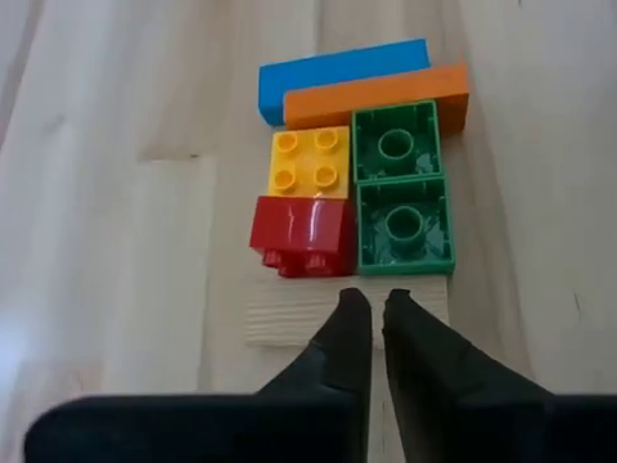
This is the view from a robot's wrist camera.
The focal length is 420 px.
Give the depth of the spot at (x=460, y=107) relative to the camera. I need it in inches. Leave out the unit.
6.2
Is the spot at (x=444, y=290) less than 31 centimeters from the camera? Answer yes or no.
yes
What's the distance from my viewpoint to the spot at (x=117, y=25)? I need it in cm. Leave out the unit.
25.1
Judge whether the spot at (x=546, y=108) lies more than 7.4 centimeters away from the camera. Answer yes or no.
yes
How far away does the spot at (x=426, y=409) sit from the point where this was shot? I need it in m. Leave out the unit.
0.066
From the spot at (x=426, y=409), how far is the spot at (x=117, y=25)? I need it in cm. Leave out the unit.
27.1
